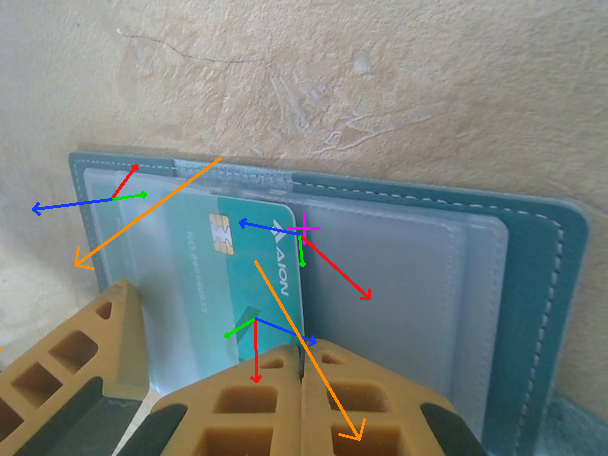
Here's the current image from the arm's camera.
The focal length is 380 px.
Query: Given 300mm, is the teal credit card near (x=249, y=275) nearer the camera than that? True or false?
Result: True
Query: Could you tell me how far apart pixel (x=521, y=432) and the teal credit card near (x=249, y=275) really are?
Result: Straight line: 74mm.
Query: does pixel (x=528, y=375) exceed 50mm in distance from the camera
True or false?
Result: True
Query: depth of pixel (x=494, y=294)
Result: 75mm, roughly.
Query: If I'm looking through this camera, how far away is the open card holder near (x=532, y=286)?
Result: Roughly 71mm.
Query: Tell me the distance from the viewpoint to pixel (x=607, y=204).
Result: Roughly 62mm.
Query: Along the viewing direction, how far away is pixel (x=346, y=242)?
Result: The camera is 89mm from pixel (x=346, y=242).
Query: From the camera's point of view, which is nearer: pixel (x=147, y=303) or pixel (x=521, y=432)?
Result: Pixel (x=521, y=432).
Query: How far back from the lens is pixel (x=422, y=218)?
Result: Looks like 78mm.
